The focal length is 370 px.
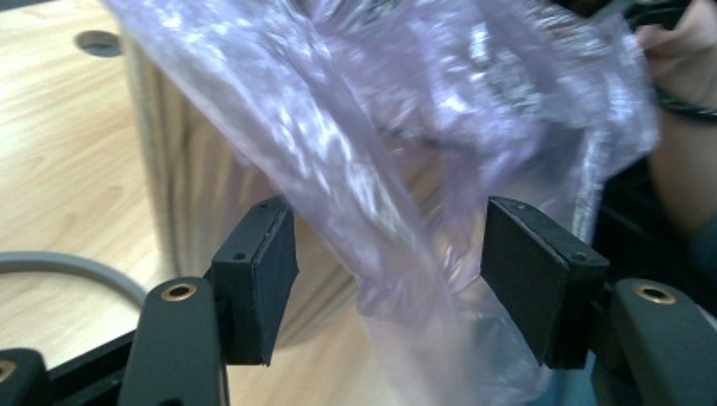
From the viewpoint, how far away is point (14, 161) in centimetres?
30.4

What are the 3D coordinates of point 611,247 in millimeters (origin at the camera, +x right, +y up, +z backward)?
(298, -52, -428)

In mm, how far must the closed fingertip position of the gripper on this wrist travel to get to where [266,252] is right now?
47

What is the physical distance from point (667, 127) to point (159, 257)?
0.478 m

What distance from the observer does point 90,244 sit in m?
0.287

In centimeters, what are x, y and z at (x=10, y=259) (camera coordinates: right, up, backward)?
(-24.0, -3.9, -25.1)

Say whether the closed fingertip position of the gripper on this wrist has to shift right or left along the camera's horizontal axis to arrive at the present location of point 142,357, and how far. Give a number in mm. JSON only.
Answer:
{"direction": "left", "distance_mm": 41}

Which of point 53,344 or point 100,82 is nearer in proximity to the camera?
point 53,344

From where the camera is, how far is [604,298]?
0.073 meters

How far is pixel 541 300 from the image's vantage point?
7.8cm

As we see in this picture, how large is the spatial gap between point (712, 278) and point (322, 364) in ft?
1.344

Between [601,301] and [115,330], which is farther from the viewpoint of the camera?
[115,330]

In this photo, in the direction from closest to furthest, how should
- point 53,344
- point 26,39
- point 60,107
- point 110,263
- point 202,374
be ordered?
point 202,374, point 53,344, point 110,263, point 60,107, point 26,39

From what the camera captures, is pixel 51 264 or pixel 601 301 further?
pixel 51 264

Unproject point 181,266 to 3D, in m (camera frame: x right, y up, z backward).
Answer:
(-0.122, -0.044, -0.252)

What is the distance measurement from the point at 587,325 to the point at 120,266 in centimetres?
31.7

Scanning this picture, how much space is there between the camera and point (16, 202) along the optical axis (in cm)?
28.6

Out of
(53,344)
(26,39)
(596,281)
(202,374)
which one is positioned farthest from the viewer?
(26,39)

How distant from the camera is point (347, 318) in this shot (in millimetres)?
331

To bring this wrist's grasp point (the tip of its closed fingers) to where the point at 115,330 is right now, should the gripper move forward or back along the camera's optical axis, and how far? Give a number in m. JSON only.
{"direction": "forward", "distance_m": 0.146}

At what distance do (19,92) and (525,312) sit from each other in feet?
1.509

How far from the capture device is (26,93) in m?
0.345

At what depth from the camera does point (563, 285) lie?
0.072m

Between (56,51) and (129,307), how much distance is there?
30.5 centimetres

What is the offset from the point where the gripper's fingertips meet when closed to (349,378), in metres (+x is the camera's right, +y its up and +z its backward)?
(-0.017, -0.137, -0.189)

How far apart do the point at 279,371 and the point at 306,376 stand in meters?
0.022

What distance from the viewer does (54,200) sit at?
0.297 meters
